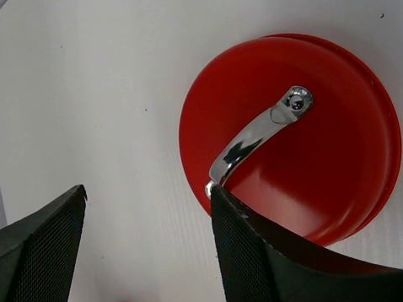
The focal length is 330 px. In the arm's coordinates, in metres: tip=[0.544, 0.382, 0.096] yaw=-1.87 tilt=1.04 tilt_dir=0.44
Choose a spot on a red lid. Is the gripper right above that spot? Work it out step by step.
Red lid: pixel (323, 169)
Spot straight below the gripper: (210, 173)
Offset right in the image ~ 0.058 m
Offset up in the image ~ 0.014 m
Image right, in the arm's axes = (cos(yaw), sin(yaw)) = (cos(-1.87), sin(-1.87)) = (-0.295, -0.956)
Image up, in the arm's axes = (-sin(yaw), cos(yaw)) = (0.956, -0.295)
Move = offset right * image right + offset up * image up = 0.058 * (-0.295, -0.956) + 0.014 * (0.956, -0.295) = (-0.004, -0.060) m
Target = tip + move = (0.544, 0.382) + (-0.004, -0.060) = (0.540, 0.322) m
Length of the move = sqrt((-0.004)**2 + (-0.060)**2) = 0.060 m
Lined up (within 0.02 m)? 0.060 >= 0.02, so no
